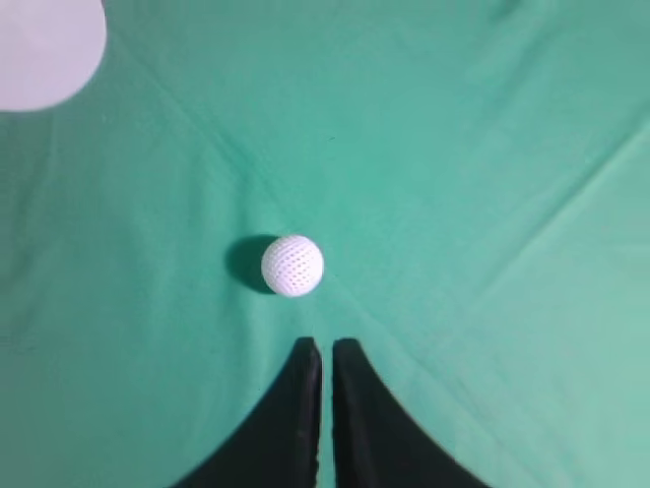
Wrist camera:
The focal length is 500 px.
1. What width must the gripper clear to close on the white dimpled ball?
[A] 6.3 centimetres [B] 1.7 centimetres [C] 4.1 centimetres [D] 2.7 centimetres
C
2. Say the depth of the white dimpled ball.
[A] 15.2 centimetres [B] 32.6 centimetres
B
